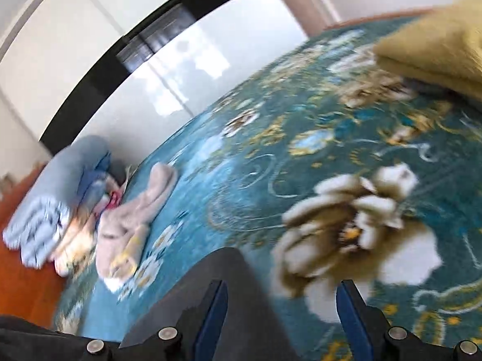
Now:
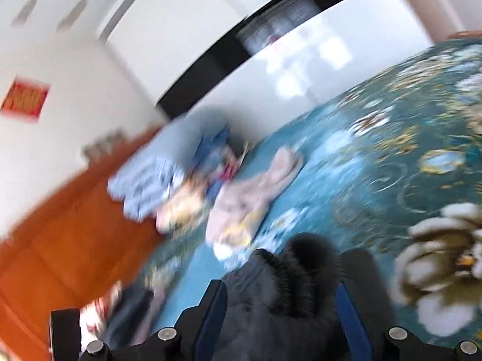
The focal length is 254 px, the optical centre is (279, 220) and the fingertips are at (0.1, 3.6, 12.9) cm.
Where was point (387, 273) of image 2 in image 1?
[264, 268]
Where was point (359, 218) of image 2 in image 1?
[232, 217]
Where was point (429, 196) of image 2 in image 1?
[301, 178]
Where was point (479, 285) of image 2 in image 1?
[371, 256]
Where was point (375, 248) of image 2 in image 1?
[249, 245]
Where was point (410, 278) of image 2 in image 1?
[290, 268]
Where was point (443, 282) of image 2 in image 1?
[328, 263]
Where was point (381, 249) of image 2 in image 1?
[255, 245]
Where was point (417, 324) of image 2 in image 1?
[309, 315]
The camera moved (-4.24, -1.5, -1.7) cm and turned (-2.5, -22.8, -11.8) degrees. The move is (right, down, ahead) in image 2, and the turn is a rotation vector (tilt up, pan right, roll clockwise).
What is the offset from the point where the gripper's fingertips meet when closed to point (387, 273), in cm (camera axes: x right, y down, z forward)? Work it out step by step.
Match in image 1: (264, 268)
Lens distortion: too large to triangulate
Depth ≈ 25.4 cm
Right of the camera ≈ 11.6 cm
Down from the camera ≈ 5.8 cm
From the fingertips = (right, down, depth) - fingertips = (11.6, 5.8, 25.4) - (0.1, 3.6, 12.9) = (11.5, 2.2, 12.5) cm
Would closing now pinch that exact spot? no
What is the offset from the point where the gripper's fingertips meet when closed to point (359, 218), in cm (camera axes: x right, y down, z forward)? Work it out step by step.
Match in image 1: (232, 217)
Lens distortion: too large to triangulate
Depth ≈ 36.7 cm
Right of the camera ≈ 11.9 cm
Down from the camera ≈ -0.3 cm
From the fingertips = (right, down, depth) - fingertips = (11.9, -0.3, 36.7) - (0.1, 3.6, 12.9) = (11.8, -3.9, 23.8) cm
Would closing now pinch that exact spot? no
